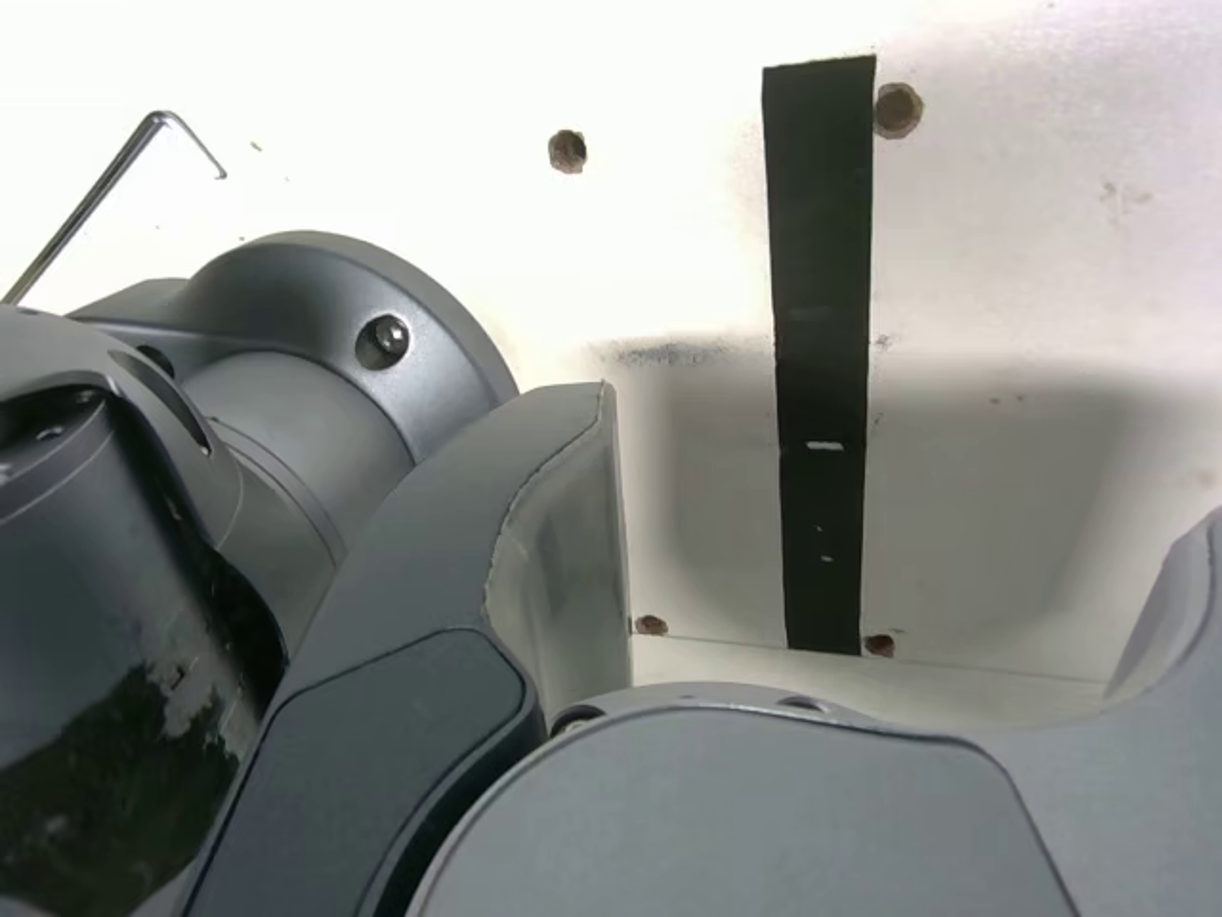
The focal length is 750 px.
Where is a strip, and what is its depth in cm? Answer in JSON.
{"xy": [821, 383], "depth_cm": 16.7}
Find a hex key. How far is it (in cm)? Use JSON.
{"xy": [96, 191], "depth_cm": 19.4}
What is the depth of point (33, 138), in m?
0.19
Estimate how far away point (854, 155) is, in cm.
14.1
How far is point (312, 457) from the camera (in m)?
0.16
